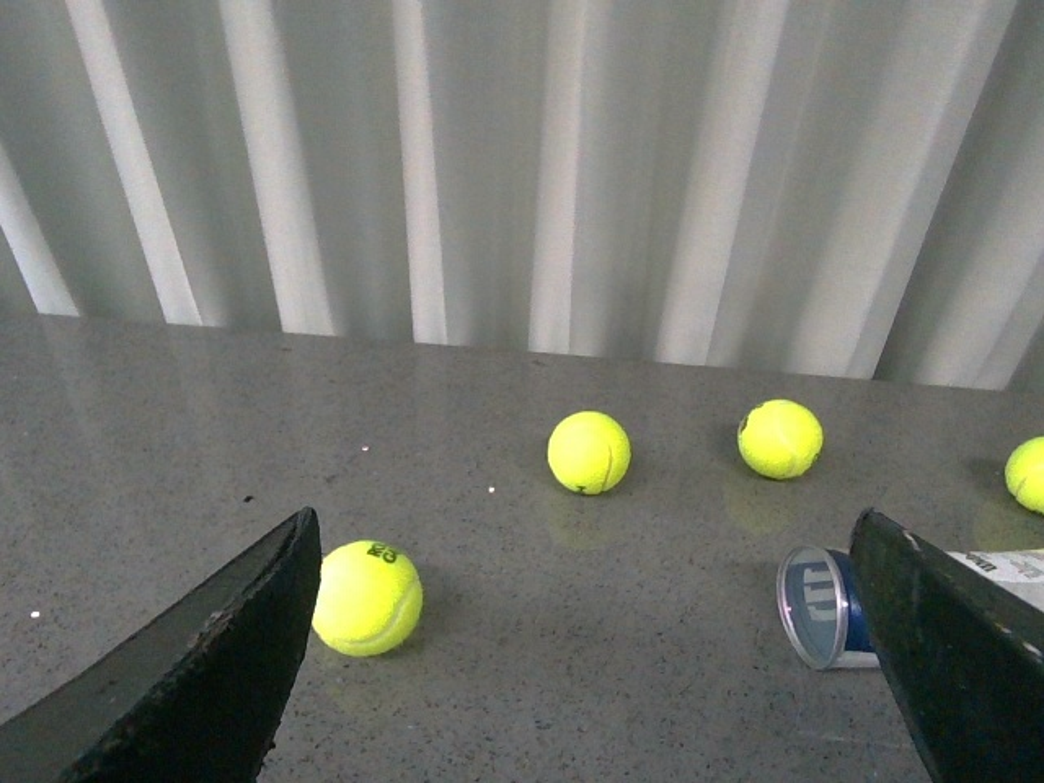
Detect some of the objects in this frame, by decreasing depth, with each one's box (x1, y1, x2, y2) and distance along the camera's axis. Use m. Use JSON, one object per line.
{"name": "yellow tennis ball", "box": [1005, 437, 1044, 514], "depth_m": 0.538}
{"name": "yellow tennis ball", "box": [737, 400, 824, 480], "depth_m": 0.536}
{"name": "yellow tennis ball", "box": [548, 411, 631, 494], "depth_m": 0.508}
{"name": "clear plastic tube", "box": [776, 546, 1044, 670], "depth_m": 0.404}
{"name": "yellow tennis ball", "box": [312, 540, 422, 657], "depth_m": 0.370}

